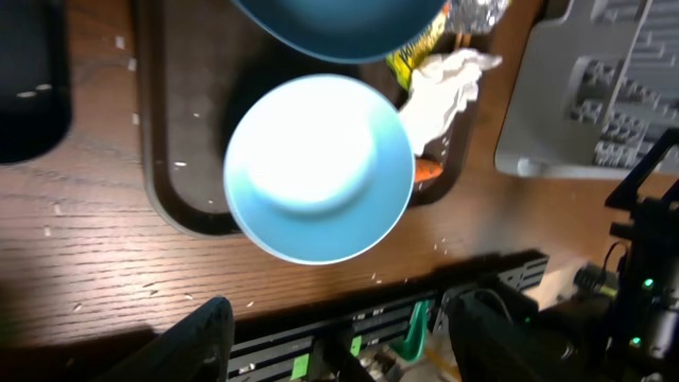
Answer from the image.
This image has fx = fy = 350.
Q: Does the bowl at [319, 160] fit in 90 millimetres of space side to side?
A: No.
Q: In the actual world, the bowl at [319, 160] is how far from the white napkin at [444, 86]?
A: 138 millimetres.
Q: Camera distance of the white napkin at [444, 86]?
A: 306 millimetres.
